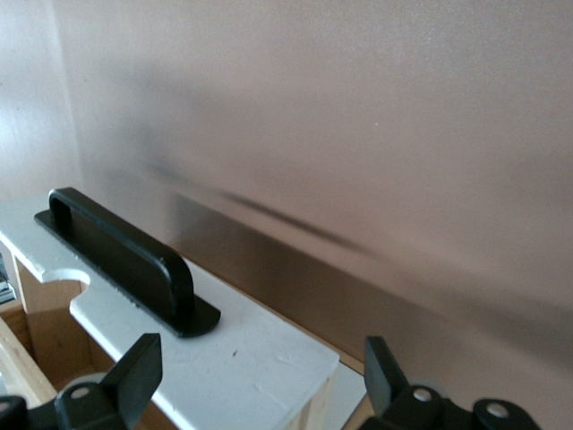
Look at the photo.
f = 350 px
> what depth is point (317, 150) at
Roughly 27.4 cm from the viewpoint.
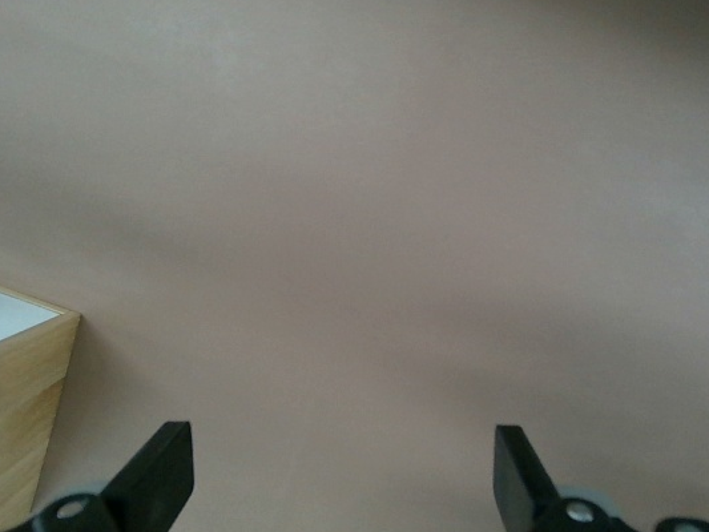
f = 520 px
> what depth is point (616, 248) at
Roughly 48.0 cm from the viewpoint.
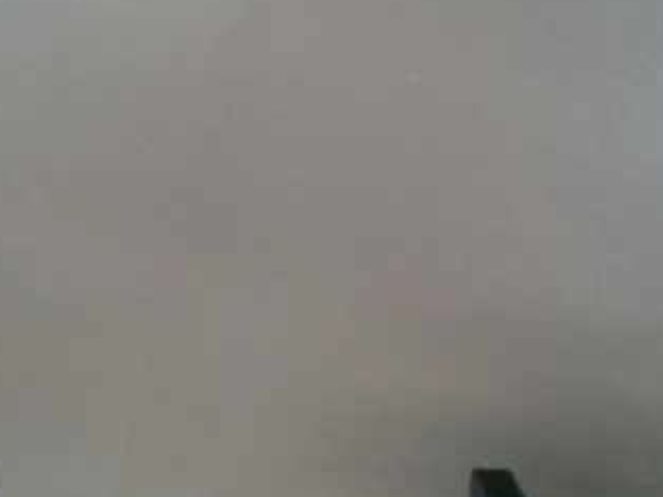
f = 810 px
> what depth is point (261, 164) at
Roughly 54.2 cm from the viewpoint.
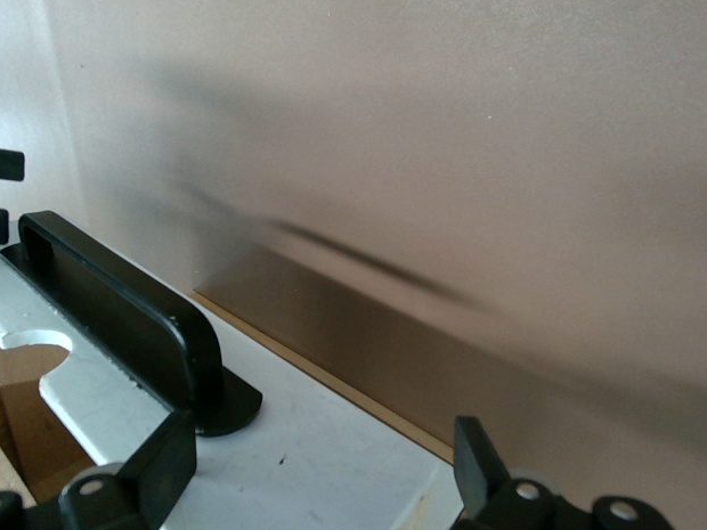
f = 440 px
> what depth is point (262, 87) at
Roughly 29.8 cm from the viewpoint.
